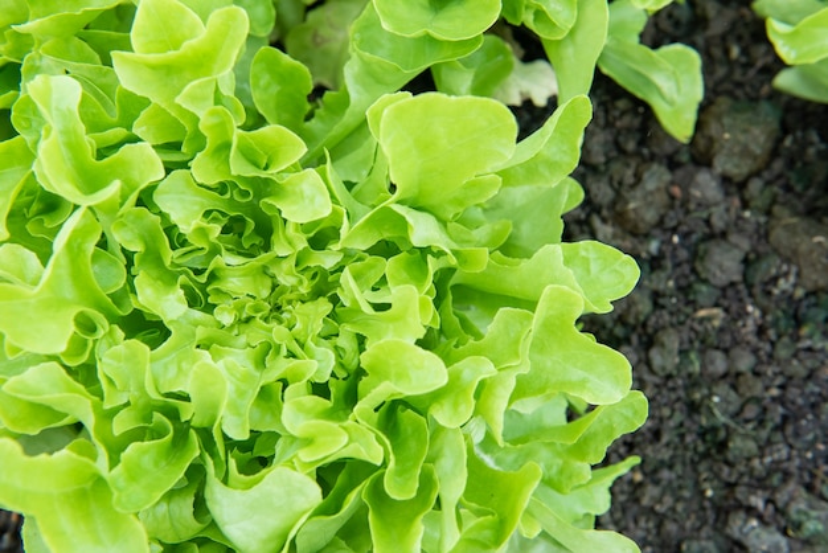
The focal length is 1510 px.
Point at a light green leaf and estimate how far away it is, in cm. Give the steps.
Position in the image: (443, 146)
Opposite edges: (389, 163), (515, 122)
Size in the image = sqrt((515 - 389)^2 + (163 - 122)^2) = 133 px
Actual size: about 4.1 cm
Depth = focal length * actual size / size in the image = 1510 * 4.1 / 133 = 46.5 cm
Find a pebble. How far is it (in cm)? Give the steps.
Position in the image: (737, 136)
Opposite edges: (696, 155), (779, 117)
Size in the image = sqrt((779 - 696)^2 + (155 - 117)^2) = 91 px
Actual size: about 3.8 cm
Depth = focal length * actual size / size in the image = 1510 * 3.8 / 91 = 63.1 cm
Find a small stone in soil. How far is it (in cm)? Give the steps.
Position in the image: (720, 262)
Opposite edges: (699, 249), (741, 275)
Size in the image = sqrt((741 - 699)^2 + (275 - 249)^2) = 49 px
Actual size: about 2.1 cm
Depth = focal length * actual size / size in the image = 1510 * 2.1 / 49 = 64.7 cm
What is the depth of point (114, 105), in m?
0.502
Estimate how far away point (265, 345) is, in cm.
48.6
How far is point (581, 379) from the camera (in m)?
0.480
